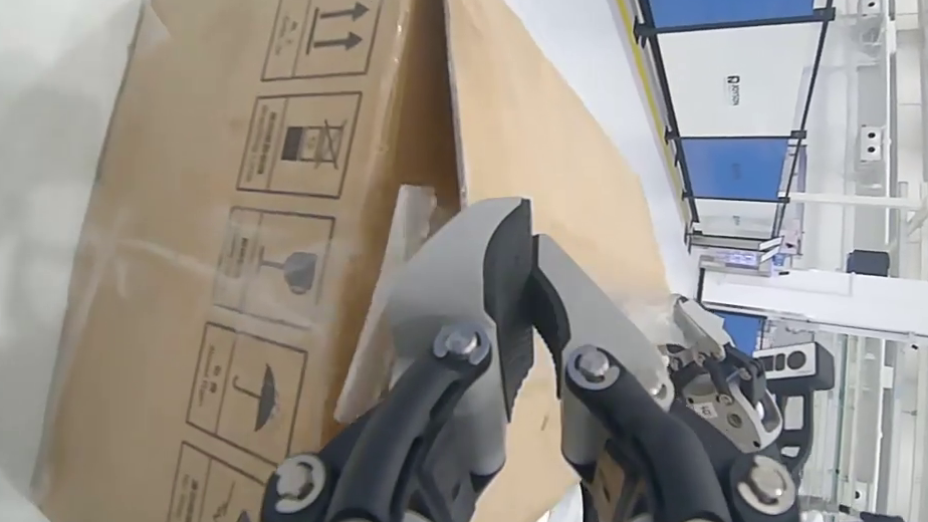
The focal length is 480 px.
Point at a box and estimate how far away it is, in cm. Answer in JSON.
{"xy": [296, 84], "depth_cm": 15.5}
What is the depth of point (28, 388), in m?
0.19
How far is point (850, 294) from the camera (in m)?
4.96
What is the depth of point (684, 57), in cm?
332.0
